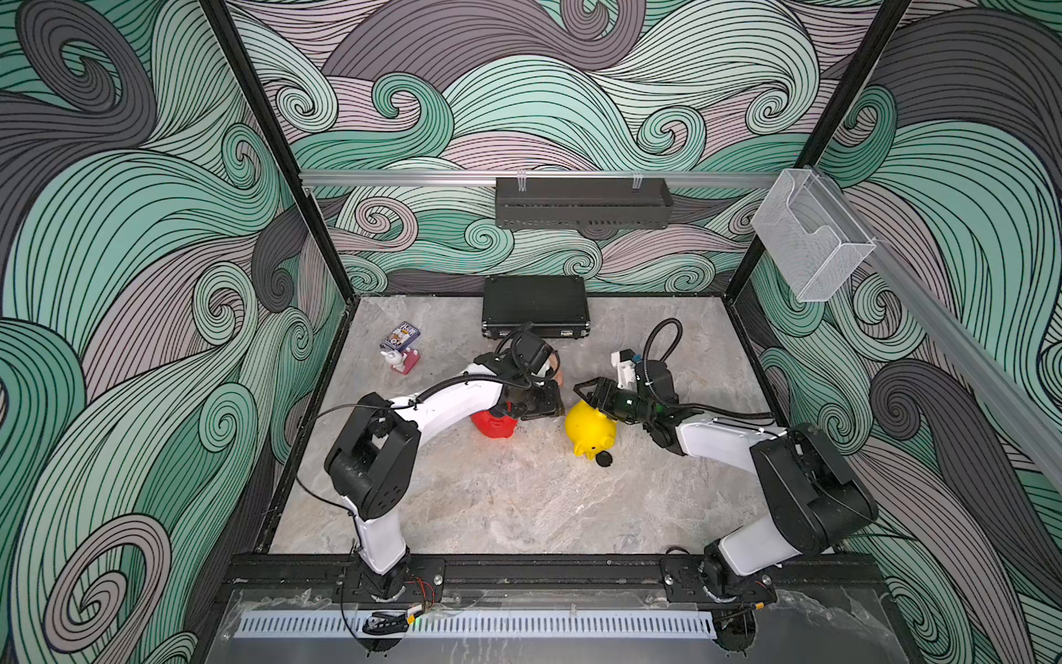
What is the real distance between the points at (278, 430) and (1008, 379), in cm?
130.2
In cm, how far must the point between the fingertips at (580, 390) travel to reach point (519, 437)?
18.2
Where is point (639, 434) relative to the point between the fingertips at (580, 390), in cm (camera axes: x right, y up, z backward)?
14.4, -10.8, -3.6
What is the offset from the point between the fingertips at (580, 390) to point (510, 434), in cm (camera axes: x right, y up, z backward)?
-15.9, -10.1, -1.5
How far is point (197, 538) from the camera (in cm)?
69.8
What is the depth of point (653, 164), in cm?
96.4
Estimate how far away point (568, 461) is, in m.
0.90
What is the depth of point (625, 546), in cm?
79.2
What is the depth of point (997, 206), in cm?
57.5
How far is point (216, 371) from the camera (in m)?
0.74
